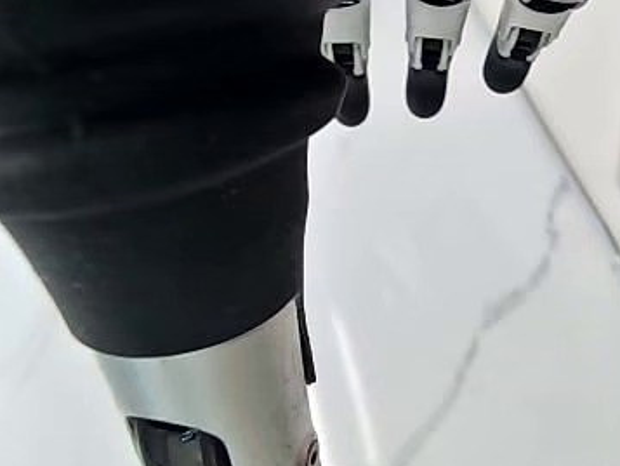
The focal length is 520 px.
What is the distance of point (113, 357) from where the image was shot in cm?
7.1

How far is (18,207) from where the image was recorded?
2.27 inches

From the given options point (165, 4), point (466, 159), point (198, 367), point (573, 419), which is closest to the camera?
point (165, 4)

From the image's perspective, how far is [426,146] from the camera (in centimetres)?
52.6

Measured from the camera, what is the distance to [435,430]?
0.422m

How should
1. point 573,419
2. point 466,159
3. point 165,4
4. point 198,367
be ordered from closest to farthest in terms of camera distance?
point 165,4 < point 198,367 < point 573,419 < point 466,159

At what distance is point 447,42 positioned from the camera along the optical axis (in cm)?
14.5

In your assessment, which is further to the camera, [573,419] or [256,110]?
[573,419]

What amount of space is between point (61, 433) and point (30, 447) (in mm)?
36

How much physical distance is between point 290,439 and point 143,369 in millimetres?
25

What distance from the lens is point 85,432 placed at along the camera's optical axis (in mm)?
492

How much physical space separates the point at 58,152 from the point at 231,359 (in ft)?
0.107

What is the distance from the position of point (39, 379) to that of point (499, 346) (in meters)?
0.432

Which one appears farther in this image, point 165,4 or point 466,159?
point 466,159

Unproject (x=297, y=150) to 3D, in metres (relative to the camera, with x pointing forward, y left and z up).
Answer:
(0.066, 0.001, 0.010)

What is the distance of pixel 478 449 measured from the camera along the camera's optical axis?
15.87 inches

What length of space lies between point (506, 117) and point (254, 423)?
1.610 ft

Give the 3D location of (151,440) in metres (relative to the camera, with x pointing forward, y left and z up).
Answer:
(0.077, 0.022, -0.029)

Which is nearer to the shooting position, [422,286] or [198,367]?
[198,367]

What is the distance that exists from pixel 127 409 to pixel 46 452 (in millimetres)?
501

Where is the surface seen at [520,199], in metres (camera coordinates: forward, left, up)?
(0.463, -0.193, 0.031)

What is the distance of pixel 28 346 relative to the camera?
56.1 cm

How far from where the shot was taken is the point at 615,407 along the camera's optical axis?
0.372 metres
